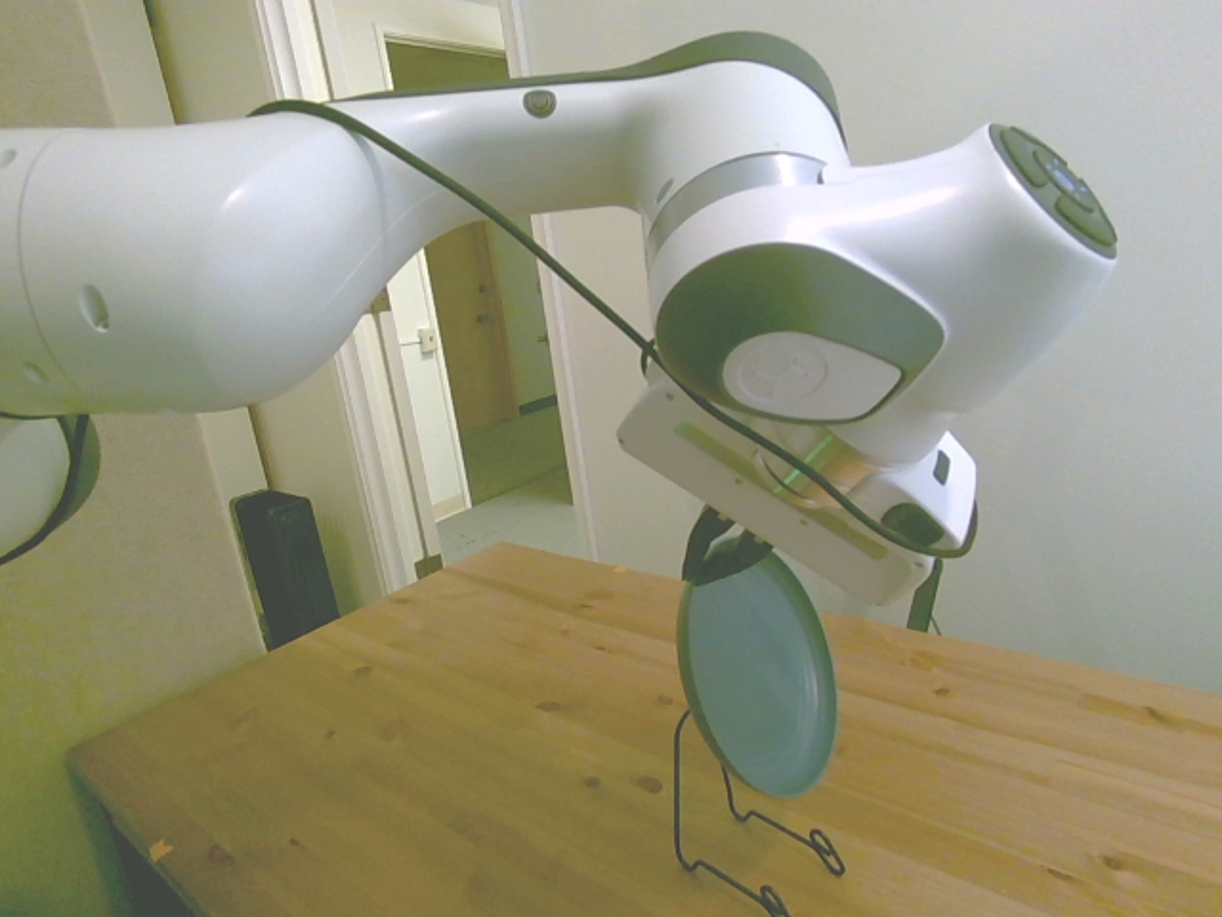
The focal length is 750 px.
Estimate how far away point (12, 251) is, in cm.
25.0
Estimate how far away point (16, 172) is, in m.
0.255
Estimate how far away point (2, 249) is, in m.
0.250
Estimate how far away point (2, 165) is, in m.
0.257
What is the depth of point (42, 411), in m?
0.299
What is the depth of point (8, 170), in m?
0.255
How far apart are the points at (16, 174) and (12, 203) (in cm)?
1.2
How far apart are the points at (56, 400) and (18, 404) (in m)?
0.016
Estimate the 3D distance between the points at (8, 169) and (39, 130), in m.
0.028
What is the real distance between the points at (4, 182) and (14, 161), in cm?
1.0
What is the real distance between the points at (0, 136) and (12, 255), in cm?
5.3
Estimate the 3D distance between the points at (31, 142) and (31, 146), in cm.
0.3
